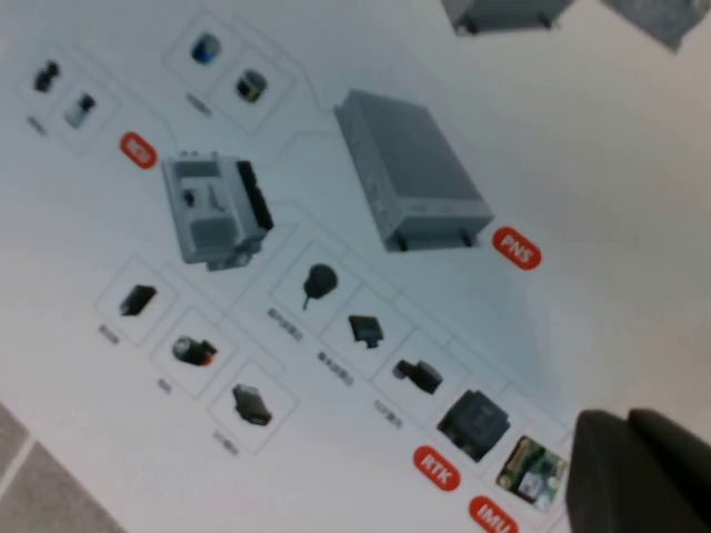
Q1. Are the camera and the spot at pixel (x=597, y=451) separated by more than 20 cm?
a) No
b) Yes
A1. a

Q2. The spot at pixel (x=130, y=21) and the spot at pixel (x=529, y=333): which of them is farther from the lens?
a) the spot at pixel (x=130, y=21)
b) the spot at pixel (x=529, y=333)
A2. a

Q3. I'm wondering how far the spot at pixel (x=704, y=388) is from the spot at pixel (x=500, y=168).
a) 6 cm
b) 21 cm
c) 11 cm
A3. a

Q4. Between the spot at pixel (x=597, y=451) and the spot at pixel (x=542, y=392), how far is it?
a) 4 cm
b) 8 cm
A4. a

Q5. From where this photo was taken, how far away is the spot at pixel (x=704, y=388)?
a) 13 cm
b) 22 cm
c) 8 cm
A5. a

Q6. What's the depth to the spot at pixel (x=709, y=327)?
a) 13 cm
b) 6 cm
c) 9 cm
A6. a

Q7. Find the depth of the spot at pixel (x=542, y=392).
a) 7 cm
b) 14 cm
A7. b

